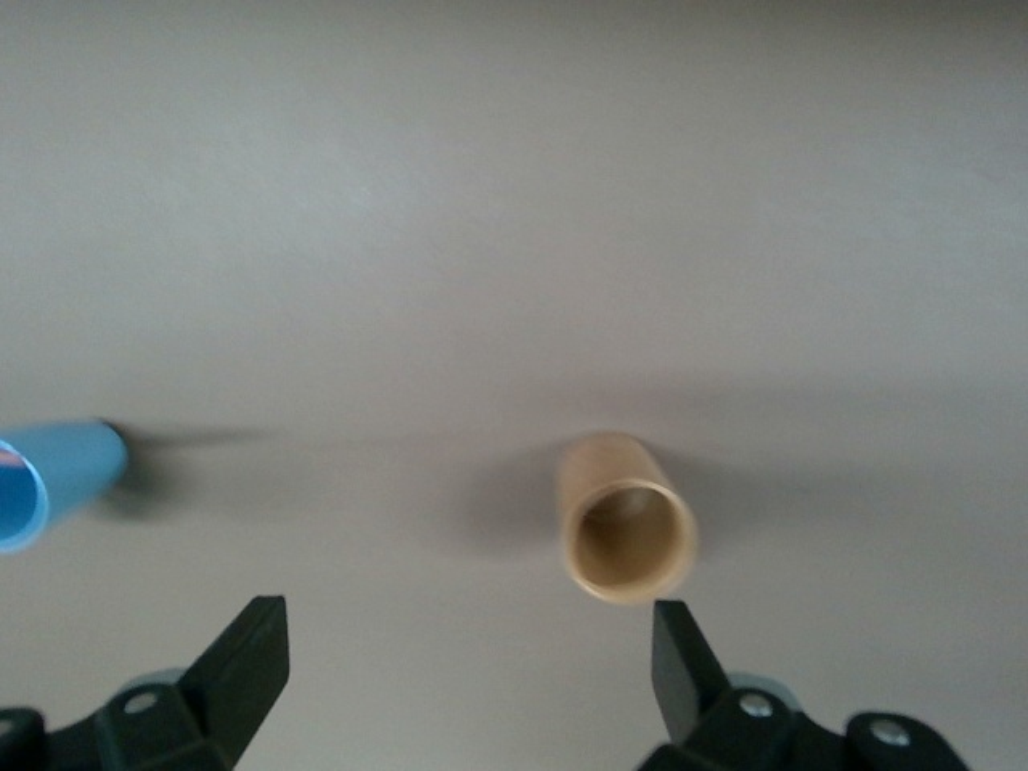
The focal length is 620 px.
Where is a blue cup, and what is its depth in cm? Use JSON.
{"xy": [55, 465], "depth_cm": 42.8}
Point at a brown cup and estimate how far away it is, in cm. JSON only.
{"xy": [627, 526], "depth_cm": 49.8}
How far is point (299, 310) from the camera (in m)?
0.496
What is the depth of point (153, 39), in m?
0.457
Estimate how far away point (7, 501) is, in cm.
45.3
